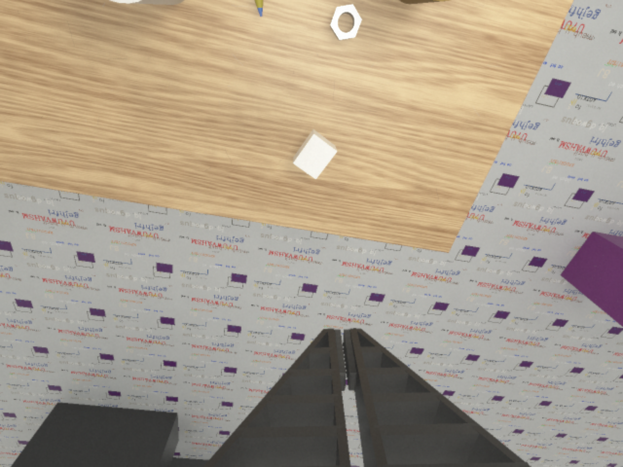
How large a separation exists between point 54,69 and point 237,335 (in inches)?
52.19

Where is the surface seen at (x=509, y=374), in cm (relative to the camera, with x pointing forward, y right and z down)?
(164.1, 108.3, 76.9)

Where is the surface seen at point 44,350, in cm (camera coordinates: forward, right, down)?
(148.6, -132.2, 58.0)

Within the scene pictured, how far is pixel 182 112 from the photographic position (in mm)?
335

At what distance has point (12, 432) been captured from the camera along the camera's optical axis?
1835 mm

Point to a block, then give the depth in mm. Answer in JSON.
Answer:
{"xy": [314, 154], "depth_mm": 332}

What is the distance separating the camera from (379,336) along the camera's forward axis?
147.6 cm

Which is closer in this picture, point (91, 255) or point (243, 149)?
point (243, 149)

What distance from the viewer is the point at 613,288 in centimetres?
109.2

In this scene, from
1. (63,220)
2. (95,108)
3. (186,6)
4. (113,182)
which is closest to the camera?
(186,6)

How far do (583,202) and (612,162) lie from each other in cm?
15.7

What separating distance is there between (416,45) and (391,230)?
0.216 meters

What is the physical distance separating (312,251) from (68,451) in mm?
1622

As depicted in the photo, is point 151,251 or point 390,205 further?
point 151,251

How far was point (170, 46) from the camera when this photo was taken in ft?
0.996

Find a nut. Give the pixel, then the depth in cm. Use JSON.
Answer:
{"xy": [354, 17], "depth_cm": 28.4}

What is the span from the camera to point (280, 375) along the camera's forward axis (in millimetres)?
1610

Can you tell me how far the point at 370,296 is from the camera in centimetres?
134.9

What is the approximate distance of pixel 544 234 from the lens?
1206 millimetres
